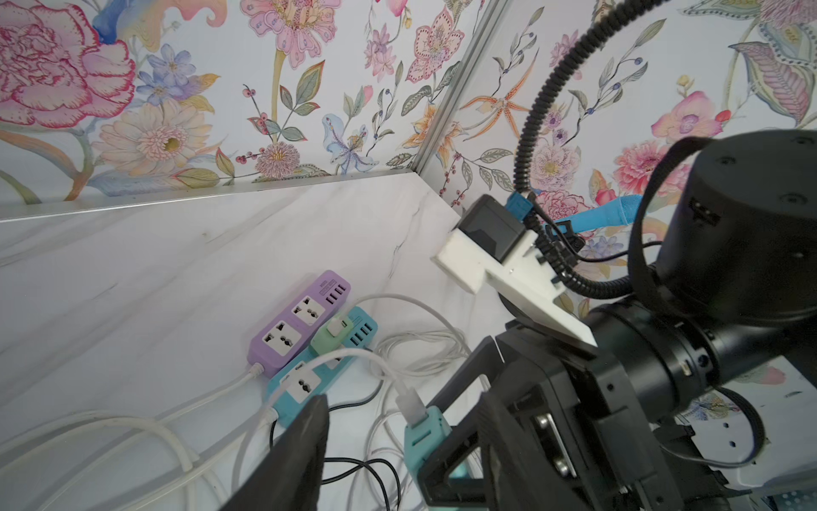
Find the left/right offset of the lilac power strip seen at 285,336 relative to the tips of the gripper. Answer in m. Left by 0.145 m
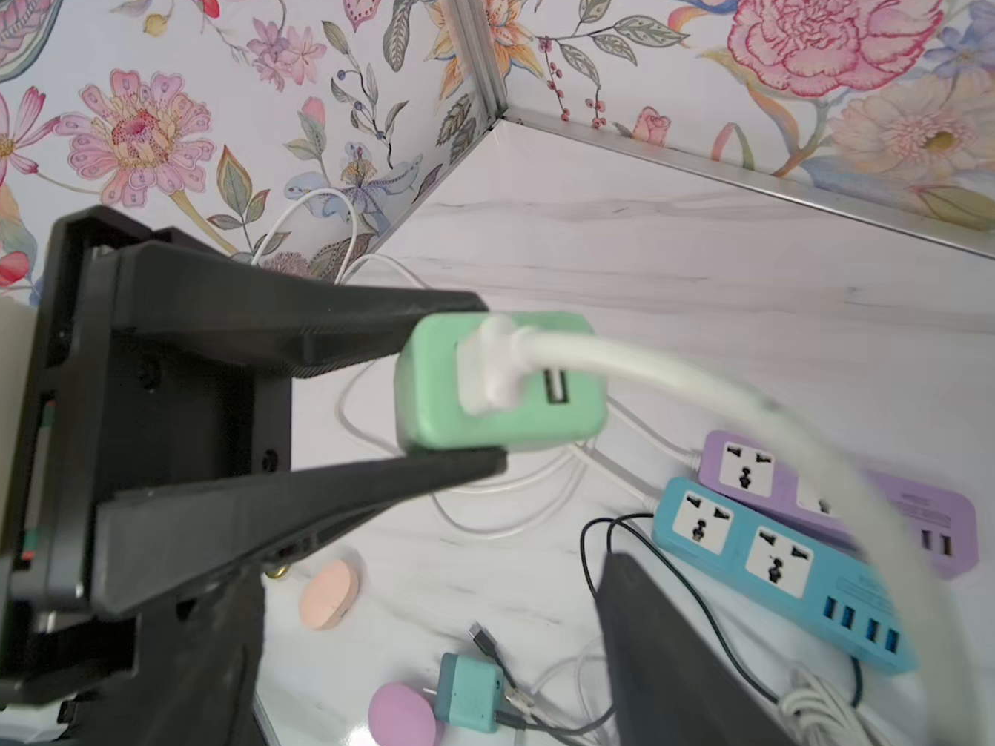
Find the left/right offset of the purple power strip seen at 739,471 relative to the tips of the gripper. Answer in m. Right by 0.246 m
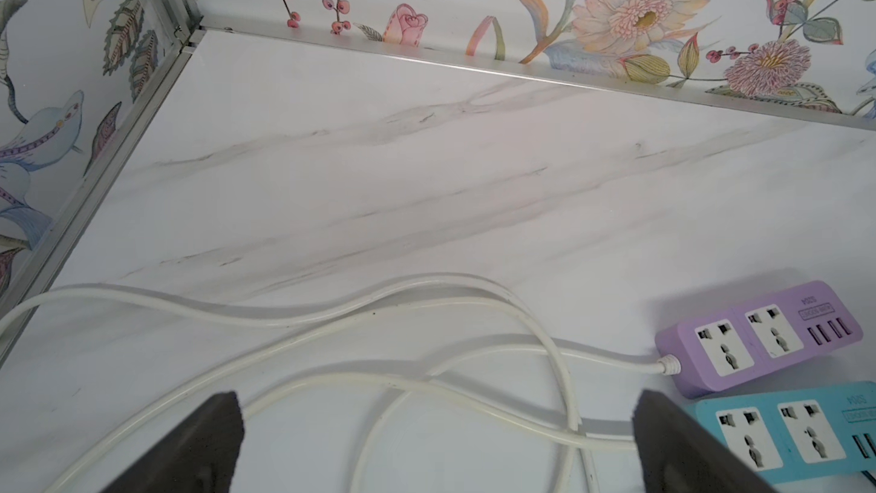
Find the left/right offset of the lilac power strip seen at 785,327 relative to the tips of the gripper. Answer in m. Right by 0.270 m
